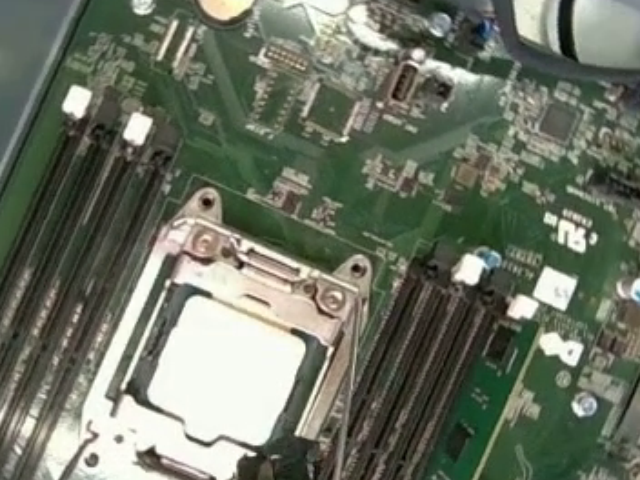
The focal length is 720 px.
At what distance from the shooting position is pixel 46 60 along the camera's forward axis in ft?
0.722

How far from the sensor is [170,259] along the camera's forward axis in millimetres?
237

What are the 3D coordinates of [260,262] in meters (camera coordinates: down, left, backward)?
(0.007, 0.020, -0.239)

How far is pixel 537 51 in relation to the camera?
0.804 feet

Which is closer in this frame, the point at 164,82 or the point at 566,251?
the point at 164,82

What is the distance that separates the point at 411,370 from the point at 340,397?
0.026 metres

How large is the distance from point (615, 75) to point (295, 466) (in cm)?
18.0

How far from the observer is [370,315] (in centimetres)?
25.2

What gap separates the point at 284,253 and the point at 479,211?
0.069 metres

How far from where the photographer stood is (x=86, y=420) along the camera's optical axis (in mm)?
236

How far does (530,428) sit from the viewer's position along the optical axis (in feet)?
0.871

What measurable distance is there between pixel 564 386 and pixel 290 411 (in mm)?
98

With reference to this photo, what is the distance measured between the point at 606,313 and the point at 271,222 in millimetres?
123

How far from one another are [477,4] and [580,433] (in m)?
0.157

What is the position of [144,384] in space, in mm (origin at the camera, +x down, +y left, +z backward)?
(48, 58, -237)

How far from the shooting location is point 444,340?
0.828 ft

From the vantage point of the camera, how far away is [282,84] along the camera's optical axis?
24.3 centimetres

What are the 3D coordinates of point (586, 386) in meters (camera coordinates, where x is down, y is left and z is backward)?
(0.051, -0.093, -0.268)

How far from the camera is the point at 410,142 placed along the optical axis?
252 mm

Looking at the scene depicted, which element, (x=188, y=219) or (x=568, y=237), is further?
(x=568, y=237)
